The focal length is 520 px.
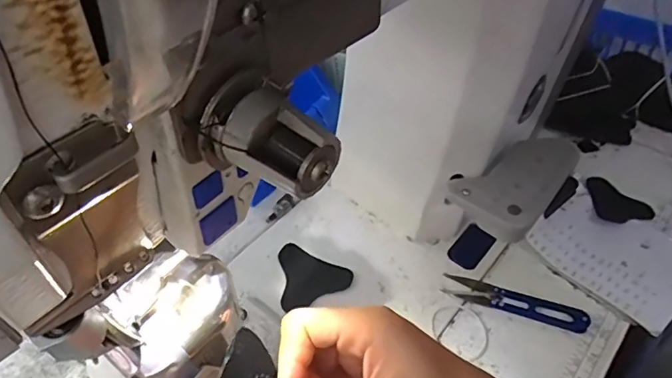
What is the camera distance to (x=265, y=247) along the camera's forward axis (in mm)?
475

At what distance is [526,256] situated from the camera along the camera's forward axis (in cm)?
47.3

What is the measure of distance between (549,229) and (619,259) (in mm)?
62

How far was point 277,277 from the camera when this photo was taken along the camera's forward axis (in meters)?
0.456

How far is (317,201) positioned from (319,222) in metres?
0.023

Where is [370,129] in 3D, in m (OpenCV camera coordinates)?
(0.031, -0.052, 0.458)

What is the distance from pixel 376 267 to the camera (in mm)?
464

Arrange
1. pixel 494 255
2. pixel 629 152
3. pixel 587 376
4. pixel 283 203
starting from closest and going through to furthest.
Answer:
pixel 587 376 → pixel 494 255 → pixel 283 203 → pixel 629 152

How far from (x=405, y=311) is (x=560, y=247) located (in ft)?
0.512

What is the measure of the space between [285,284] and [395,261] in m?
0.100

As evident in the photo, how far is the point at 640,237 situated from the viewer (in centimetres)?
47.4

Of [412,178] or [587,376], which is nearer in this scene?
[587,376]

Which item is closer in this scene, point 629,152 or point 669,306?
point 669,306

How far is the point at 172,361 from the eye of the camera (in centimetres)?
23.1

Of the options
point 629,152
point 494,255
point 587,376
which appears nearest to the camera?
point 587,376

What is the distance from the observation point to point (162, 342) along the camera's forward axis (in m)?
0.234

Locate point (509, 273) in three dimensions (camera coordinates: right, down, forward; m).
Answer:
(0.156, 0.076, 0.470)

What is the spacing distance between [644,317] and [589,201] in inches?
4.99

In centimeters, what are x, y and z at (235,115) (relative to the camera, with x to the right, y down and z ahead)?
(-2.5, -1.8, 12.9)

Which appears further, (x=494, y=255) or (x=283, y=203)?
(x=283, y=203)

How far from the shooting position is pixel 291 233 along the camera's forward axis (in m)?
0.483

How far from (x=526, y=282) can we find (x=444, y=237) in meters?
0.081

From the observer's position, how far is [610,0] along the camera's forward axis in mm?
1217
